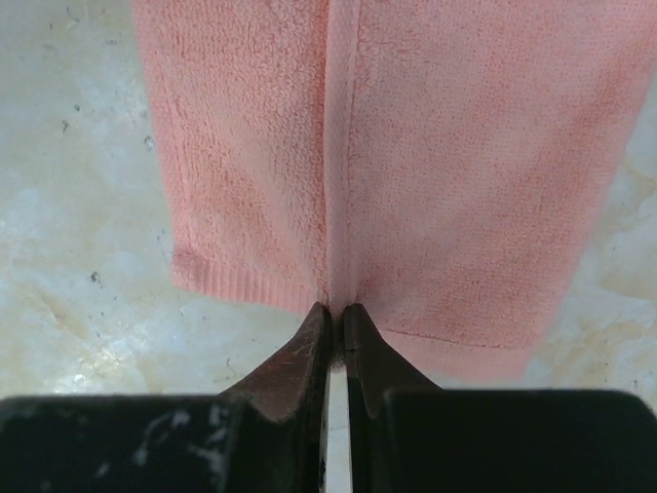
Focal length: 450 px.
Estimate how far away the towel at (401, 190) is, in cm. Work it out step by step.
Physical size ≈ 14.7 cm
Endpoints: (166, 190), (607, 190)
Size in pixels = 607 − 166 = 441 px
Depth = focal length × physical size ÷ size in pixels = 450 × 14.7 ÷ 441 = 15.0 cm
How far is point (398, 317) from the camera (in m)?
0.184
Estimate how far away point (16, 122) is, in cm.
12.3
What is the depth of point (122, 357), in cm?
16.4
